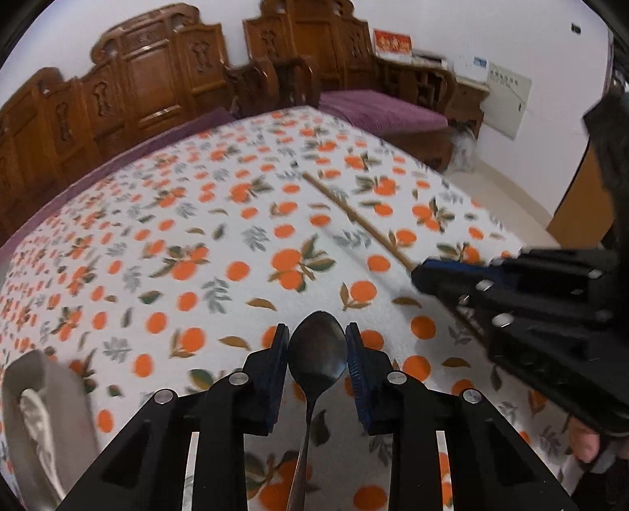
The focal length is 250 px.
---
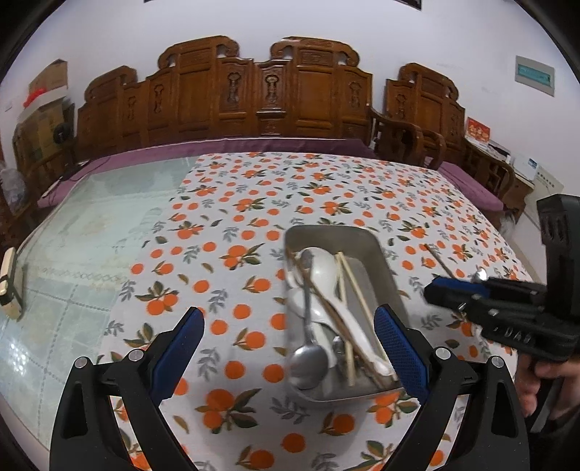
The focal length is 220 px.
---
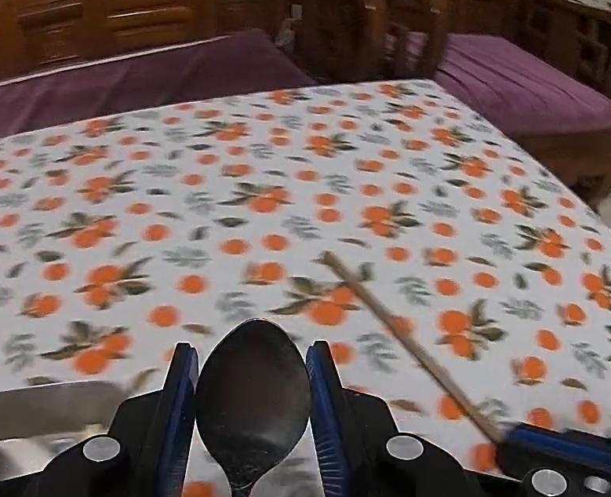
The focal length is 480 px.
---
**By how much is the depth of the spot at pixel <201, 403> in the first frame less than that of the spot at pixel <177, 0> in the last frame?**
100.4 centimeters

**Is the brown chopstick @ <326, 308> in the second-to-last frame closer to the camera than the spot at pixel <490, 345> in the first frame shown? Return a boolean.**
false

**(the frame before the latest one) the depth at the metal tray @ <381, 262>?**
25.9 centimeters

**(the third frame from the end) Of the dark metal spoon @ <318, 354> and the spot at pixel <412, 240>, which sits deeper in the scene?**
the spot at pixel <412, 240>

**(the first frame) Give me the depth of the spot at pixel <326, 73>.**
106.2 centimeters

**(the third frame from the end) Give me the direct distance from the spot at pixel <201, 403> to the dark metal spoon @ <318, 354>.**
5.6 centimeters

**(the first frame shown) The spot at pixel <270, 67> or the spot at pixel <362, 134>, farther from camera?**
the spot at pixel <270, 67>

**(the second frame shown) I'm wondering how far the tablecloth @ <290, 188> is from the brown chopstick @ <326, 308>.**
30.6 centimeters

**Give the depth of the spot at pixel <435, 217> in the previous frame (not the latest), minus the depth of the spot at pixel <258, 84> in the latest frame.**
-53.2 centimeters

